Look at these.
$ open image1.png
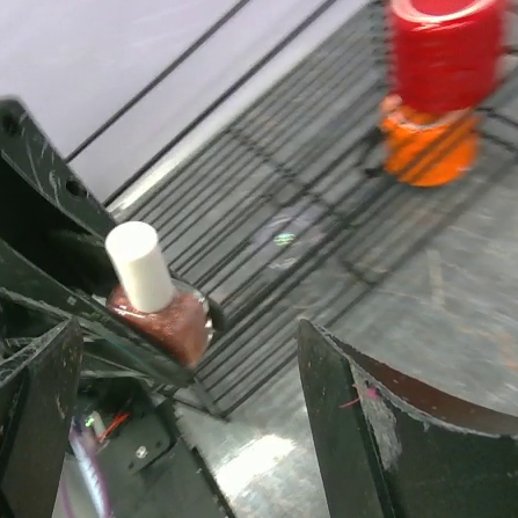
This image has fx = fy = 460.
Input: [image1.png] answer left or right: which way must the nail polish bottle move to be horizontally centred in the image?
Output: right
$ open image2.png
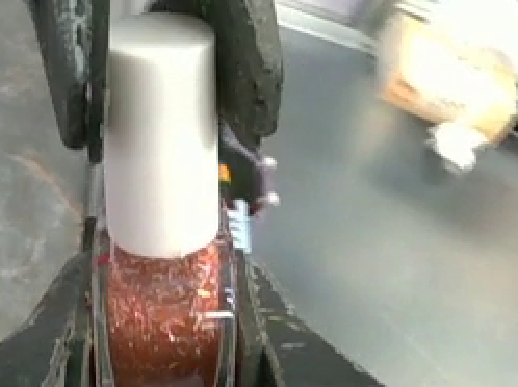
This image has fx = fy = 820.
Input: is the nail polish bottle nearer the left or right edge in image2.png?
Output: left
